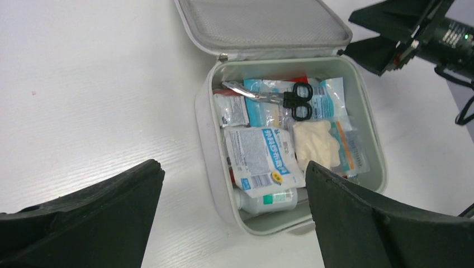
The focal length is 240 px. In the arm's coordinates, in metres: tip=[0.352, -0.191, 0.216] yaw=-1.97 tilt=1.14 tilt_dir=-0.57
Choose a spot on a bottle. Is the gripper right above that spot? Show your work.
Bottle: at (280, 201)
Going straight down, the gripper lands at: (189, 179)
Error right in the image ≈ 0.117 m
Error up in the image ≈ -0.030 m
Image right, in the arm's axes = (cos(yaw), sin(yaw)) = (cos(-1.97), sin(-1.97)) = (-0.389, -0.921)
Image up, in the arm's axes = (-sin(yaw), cos(yaw)) = (0.921, -0.389)
Move = error right × image right + error up × image up = 0.117 × (-0.389, -0.921) + (-0.030) × (0.921, -0.389) = (-0.073, -0.096) m
New position = tip + move = (0.352, -0.191) + (-0.073, -0.096) = (0.279, -0.287) m
Length of the move = √((-0.073)² + (-0.096)²) = 0.121 m
Lined up (within 0.02 m)? 0.121 ≥ 0.02, so no
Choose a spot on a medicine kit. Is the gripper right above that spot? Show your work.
Medicine kit: at (275, 39)
Going straight down, the gripper lands at: (189, 179)
Error right in the image ≈ 0.093 m
Error up in the image ≈ 0.183 m
Image right, in the arm's axes = (cos(yaw), sin(yaw)) = (cos(-1.97), sin(-1.97)) = (-0.389, -0.921)
Image up, in the arm's axes = (-sin(yaw), cos(yaw)) = (0.921, -0.389)
Move = error right × image right + error up × image up = 0.093 × (-0.389, -0.921) + 0.183 × (0.921, -0.389) = (0.132, -0.157) m
New position = tip + move = (0.352, -0.191) + (0.132, -0.157) = (0.484, -0.348) m
Length of the move = √(0.132² + (-0.157)²) = 0.205 m
Lined up (within 0.02 m)? 0.205 ≥ 0.02, so no
